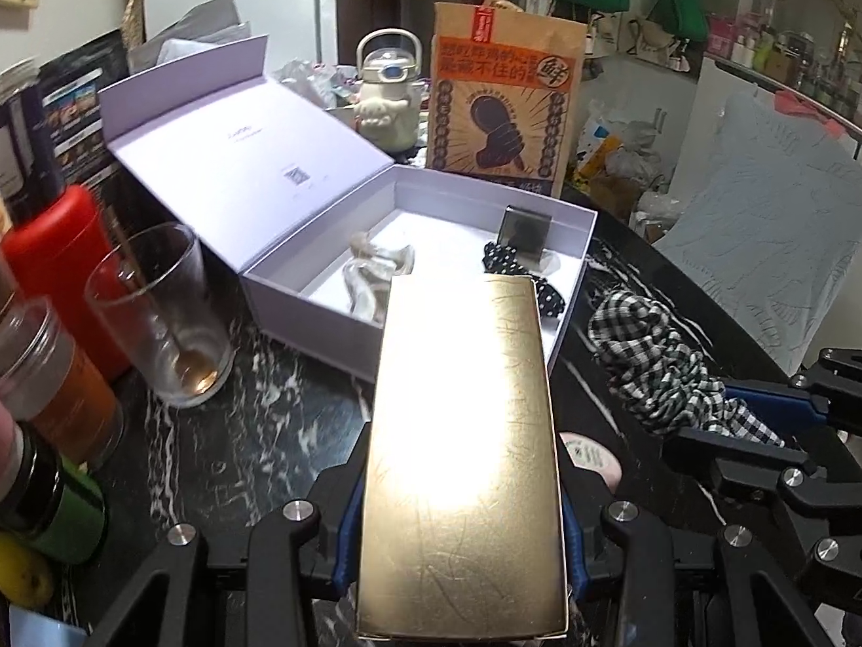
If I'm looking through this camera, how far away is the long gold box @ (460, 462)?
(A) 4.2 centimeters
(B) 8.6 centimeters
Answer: (B)
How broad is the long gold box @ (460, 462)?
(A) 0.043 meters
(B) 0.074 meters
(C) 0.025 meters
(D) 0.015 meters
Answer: (A)
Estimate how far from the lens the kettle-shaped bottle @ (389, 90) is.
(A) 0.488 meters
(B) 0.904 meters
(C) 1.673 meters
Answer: (A)
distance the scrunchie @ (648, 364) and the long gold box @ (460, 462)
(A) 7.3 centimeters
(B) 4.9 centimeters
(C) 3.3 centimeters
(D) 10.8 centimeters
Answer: (A)
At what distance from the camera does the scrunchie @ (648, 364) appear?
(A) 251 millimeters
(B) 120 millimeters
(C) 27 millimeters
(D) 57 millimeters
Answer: (B)
